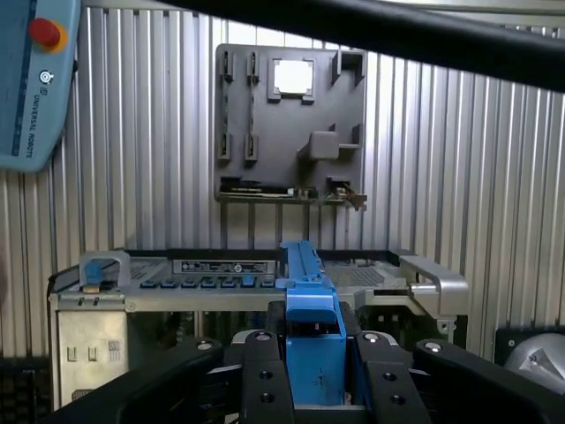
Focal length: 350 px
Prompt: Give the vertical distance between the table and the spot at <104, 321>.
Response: 16.6 cm

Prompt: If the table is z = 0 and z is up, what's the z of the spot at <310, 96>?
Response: 1.9 cm

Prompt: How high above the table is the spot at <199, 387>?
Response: 40.7 cm

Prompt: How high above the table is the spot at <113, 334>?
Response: 16.6 cm

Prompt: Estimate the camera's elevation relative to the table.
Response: 50.0 cm

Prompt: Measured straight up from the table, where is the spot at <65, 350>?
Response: 16.6 cm

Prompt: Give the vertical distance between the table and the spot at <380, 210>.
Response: 0.0 cm

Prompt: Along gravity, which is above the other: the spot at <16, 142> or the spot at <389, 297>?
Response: the spot at <389, 297>

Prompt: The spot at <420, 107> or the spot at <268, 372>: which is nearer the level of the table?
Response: the spot at <420, 107>

